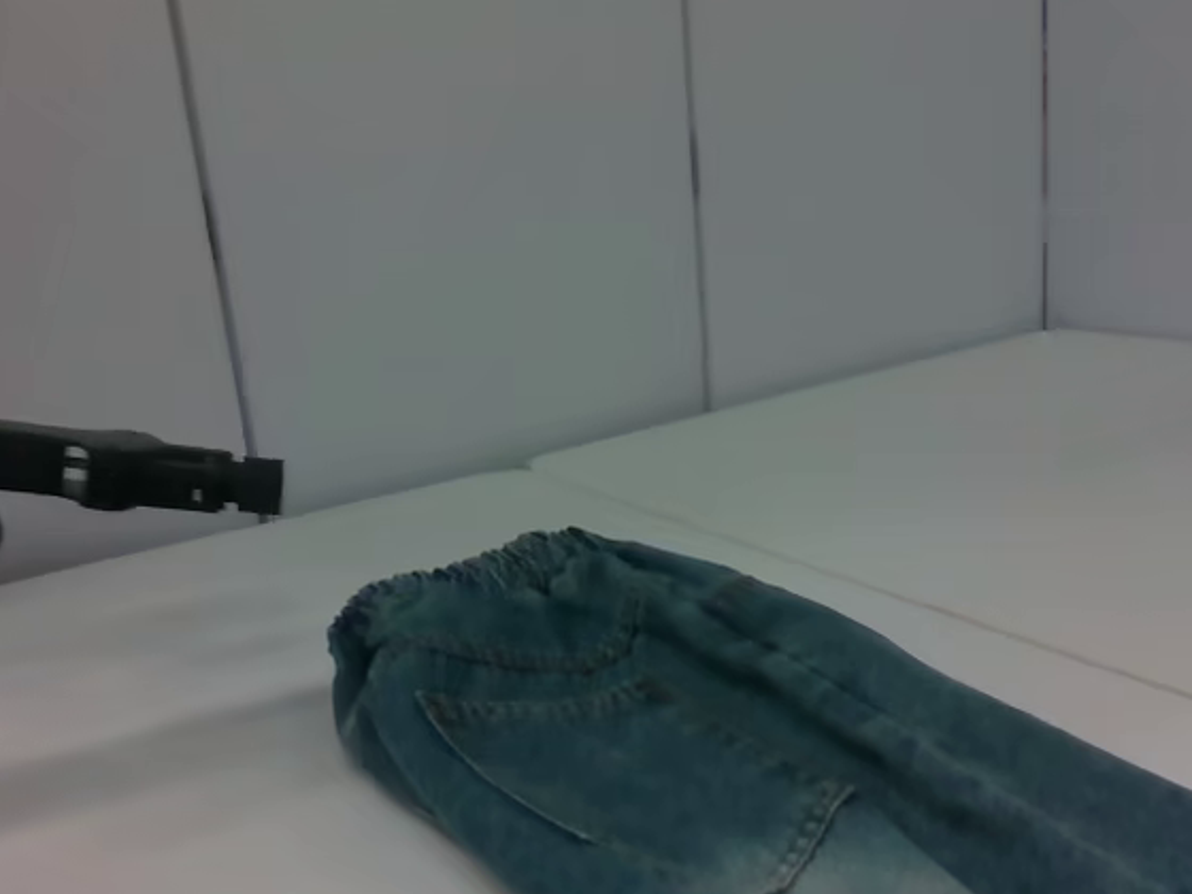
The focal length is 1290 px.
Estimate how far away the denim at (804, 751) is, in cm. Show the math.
True size ≈ 27.9 cm
Opposite edges: (348, 751), (1097, 751)
Size in pixels = 1097 - 348 = 749 px
Depth = focal length × true size / size in pixels = 1290 × 27.9 / 749 = 48.1 cm
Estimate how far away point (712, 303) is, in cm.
104.4
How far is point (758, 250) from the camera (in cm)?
105.4
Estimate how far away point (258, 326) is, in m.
0.877
